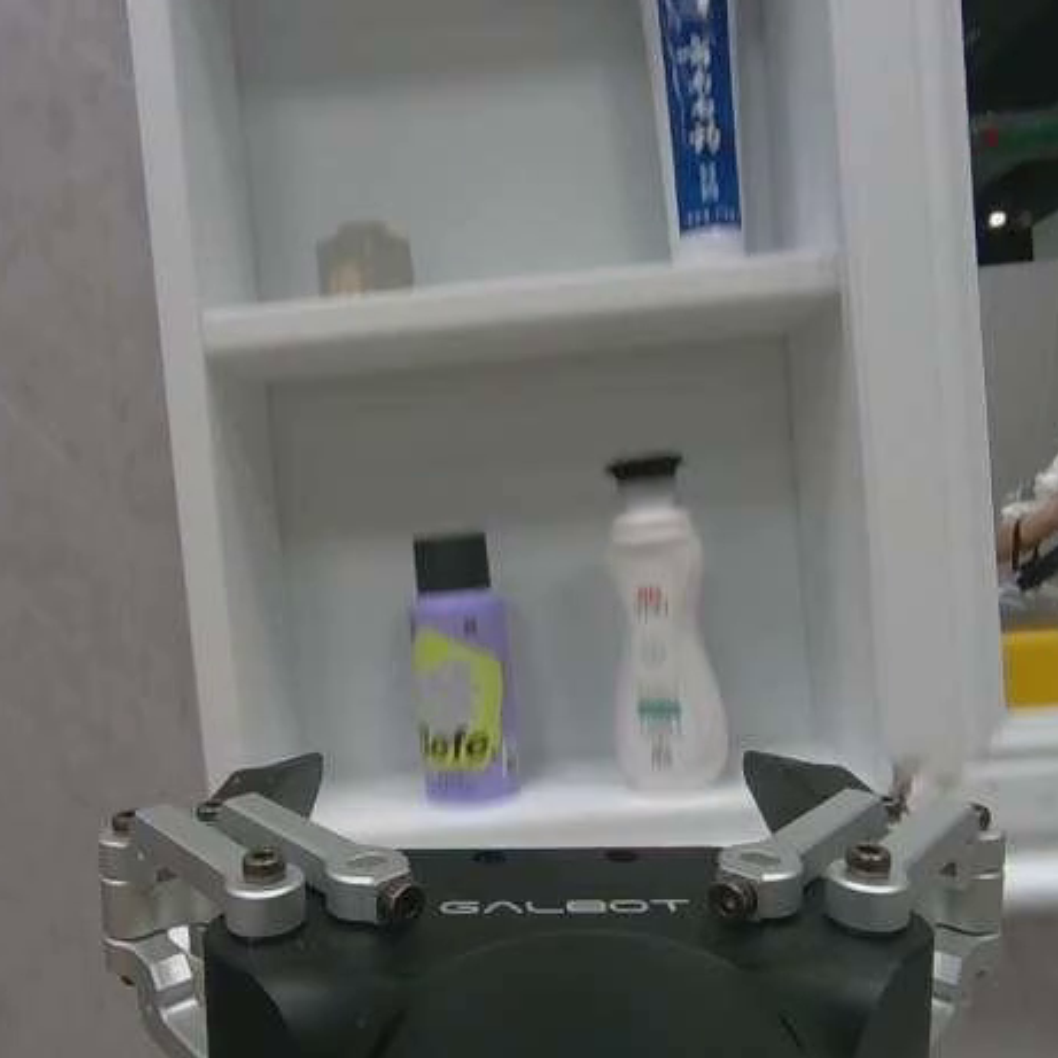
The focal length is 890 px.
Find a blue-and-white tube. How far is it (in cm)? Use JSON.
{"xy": [696, 120], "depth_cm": 39.0}
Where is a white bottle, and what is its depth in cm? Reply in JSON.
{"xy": [666, 652], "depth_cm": 35.5}
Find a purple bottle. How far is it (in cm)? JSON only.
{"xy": [460, 701], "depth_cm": 36.8}
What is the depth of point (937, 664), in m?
0.324
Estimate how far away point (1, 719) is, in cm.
44.5
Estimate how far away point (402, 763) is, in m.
0.432
